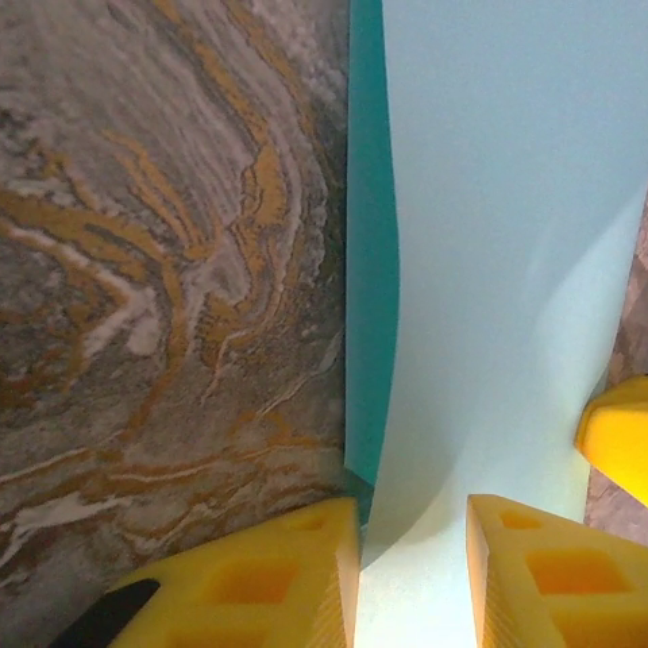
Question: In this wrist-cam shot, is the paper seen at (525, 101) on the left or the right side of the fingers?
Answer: right

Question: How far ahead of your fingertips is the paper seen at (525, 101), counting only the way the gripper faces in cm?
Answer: 3.6 cm

